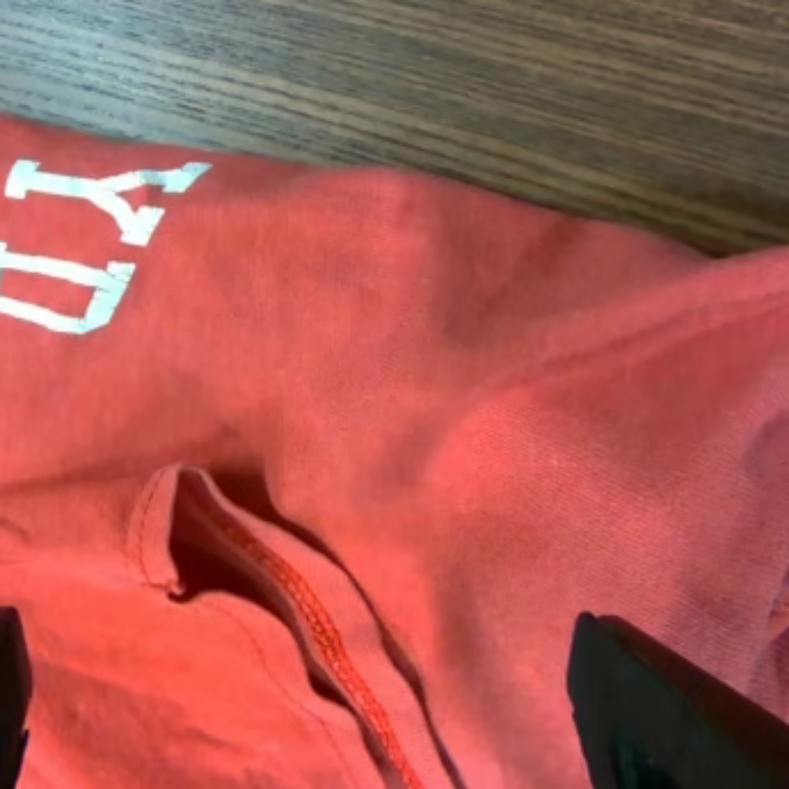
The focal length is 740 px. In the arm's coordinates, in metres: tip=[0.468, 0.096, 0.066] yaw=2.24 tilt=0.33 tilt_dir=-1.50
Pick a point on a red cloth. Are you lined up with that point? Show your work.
Red cloth: pixel (431, 419)
Spot straight below the gripper: (390, 491)
Error right in the image ≈ 0.007 m
Error up in the image ≈ 0.015 m
Image right, in the arm's axes = (cos(yaw), sin(yaw)) = (cos(2.24), sin(2.24)) = (-0.620, 0.784)
Image up, in the arm's axes = (-sin(yaw), cos(yaw)) = (-0.784, -0.620)
Move = error right × image right + error up × image up = 0.007 × (-0.620, 0.784) + 0.015 × (-0.784, -0.620) = (-0.016, -0.004) m
Goal = tip + move = (0.468, 0.096) + (-0.016, -0.004) = (0.452, 0.092) m
Length of the move = √((-0.016)² + (-0.004)²) = 0.016 m
Lined up (within 0.02 m)? 0.016 < 0.02, so yes
